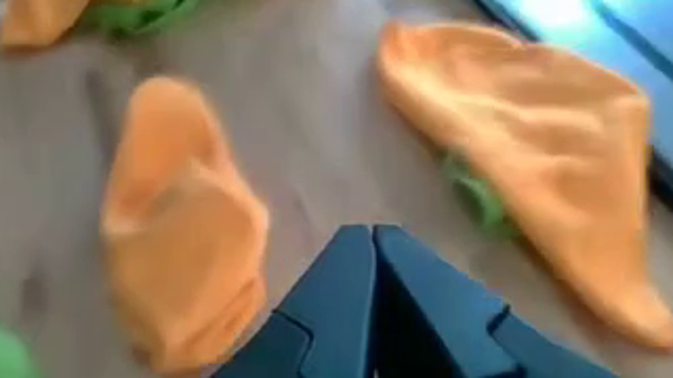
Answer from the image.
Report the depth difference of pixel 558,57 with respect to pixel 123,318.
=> 18 centimetres.
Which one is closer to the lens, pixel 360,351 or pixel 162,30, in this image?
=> Pixel 360,351.
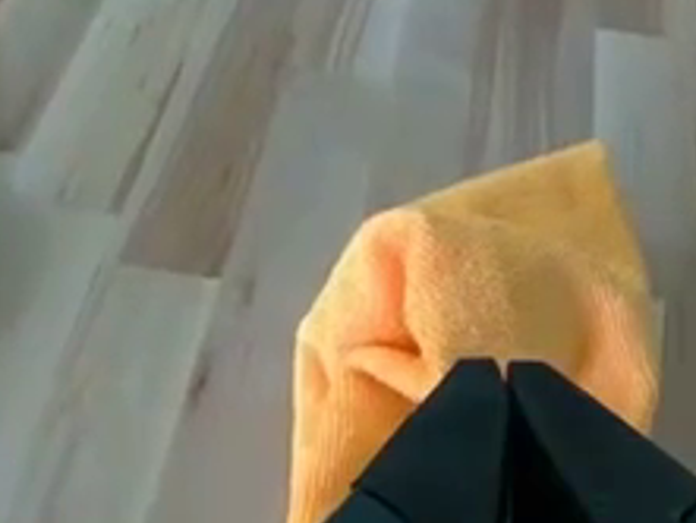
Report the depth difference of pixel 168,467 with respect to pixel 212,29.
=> -13 centimetres.
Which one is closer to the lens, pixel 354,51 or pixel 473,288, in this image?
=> Pixel 473,288.
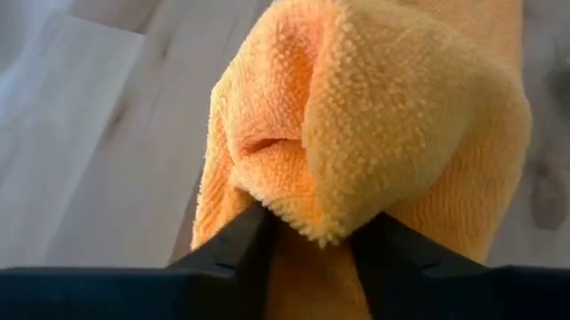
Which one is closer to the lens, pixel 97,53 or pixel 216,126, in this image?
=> Pixel 216,126.
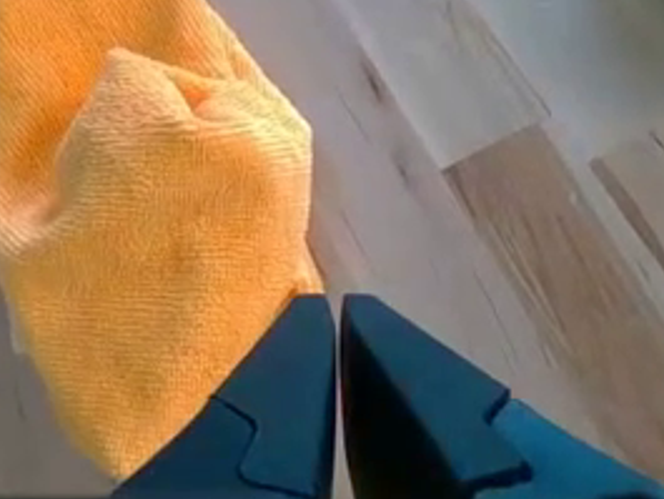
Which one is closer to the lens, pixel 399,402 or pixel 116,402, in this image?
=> Pixel 399,402.
